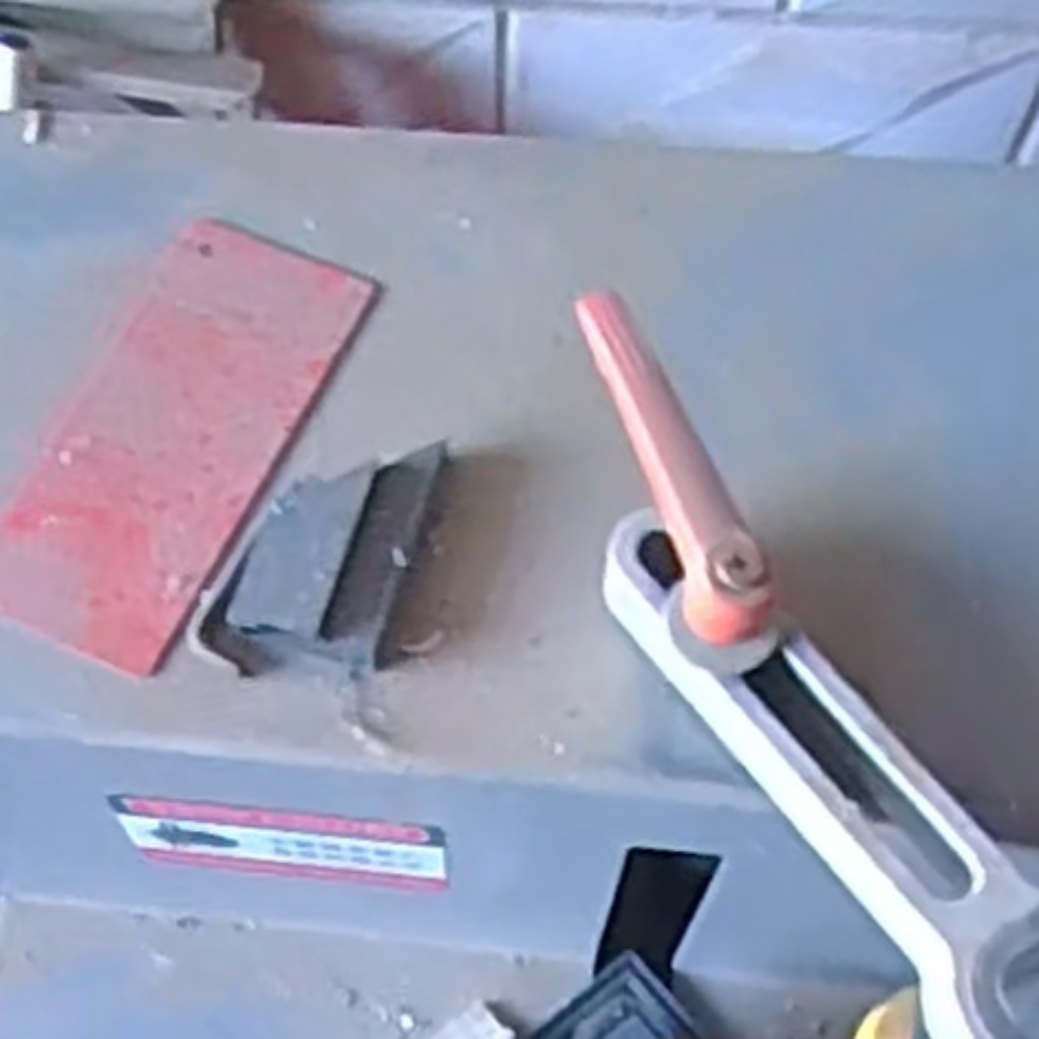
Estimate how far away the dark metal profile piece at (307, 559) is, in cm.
46.7
